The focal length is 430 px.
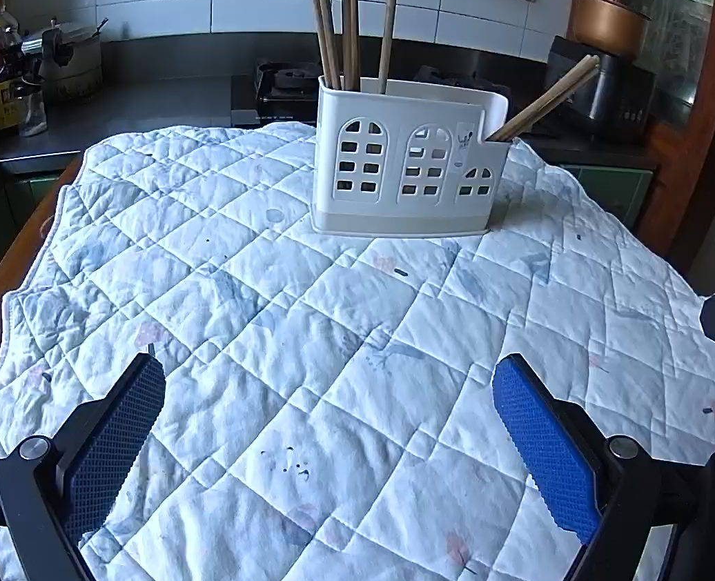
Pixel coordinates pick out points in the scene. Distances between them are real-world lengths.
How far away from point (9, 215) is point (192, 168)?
422 mm

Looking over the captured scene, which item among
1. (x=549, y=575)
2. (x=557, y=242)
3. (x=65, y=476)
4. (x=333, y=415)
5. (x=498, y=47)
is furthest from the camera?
(x=498, y=47)

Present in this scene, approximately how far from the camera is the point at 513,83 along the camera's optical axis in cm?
121.8

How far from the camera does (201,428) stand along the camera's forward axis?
235 mm

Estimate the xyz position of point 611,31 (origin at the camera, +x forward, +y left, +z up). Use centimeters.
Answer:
(79.4, -66.8, 62.9)

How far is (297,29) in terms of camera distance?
3.239 feet

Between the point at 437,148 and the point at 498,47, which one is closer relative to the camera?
the point at 437,148

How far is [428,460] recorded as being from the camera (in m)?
0.239

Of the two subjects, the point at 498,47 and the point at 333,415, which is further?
the point at 498,47

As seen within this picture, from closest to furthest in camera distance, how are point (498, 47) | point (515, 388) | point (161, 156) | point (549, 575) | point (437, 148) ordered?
point (515, 388) < point (549, 575) < point (437, 148) < point (161, 156) < point (498, 47)

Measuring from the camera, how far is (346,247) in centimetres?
39.7

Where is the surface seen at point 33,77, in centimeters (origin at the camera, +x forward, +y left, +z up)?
(56.0, 61.8, 38.9)

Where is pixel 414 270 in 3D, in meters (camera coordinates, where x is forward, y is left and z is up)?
(0.382, -0.051, 0.018)

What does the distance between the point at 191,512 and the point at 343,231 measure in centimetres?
29.2

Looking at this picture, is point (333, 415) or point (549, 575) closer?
point (549, 575)

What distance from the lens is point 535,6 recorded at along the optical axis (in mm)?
1077

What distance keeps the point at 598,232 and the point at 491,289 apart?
0.233 m

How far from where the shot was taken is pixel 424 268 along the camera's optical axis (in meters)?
0.387

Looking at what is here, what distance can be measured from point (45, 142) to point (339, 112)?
612 mm

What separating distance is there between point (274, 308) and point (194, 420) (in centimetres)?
11.3

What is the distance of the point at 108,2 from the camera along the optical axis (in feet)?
2.550

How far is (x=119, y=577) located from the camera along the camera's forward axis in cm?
15.5

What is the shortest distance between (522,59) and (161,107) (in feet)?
3.662
